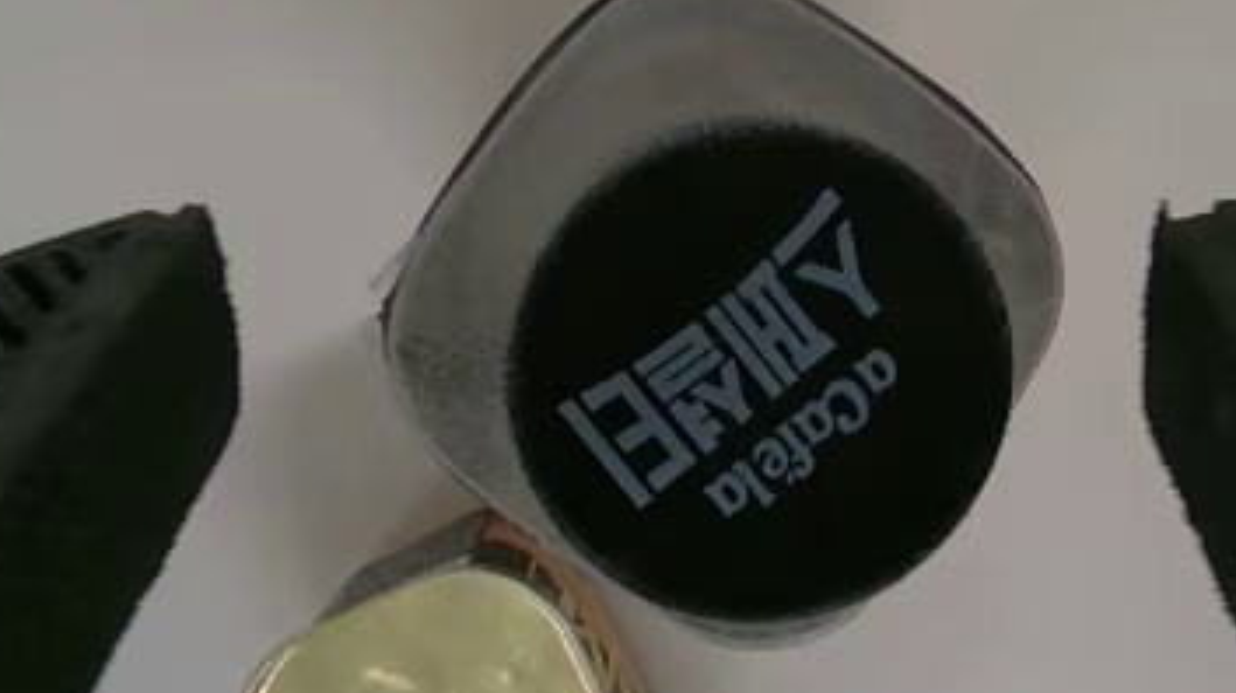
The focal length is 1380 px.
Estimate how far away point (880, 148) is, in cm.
10.7
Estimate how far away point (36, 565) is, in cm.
8.2
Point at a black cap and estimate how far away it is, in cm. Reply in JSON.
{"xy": [761, 358], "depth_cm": 10.3}
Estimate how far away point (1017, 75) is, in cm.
27.2
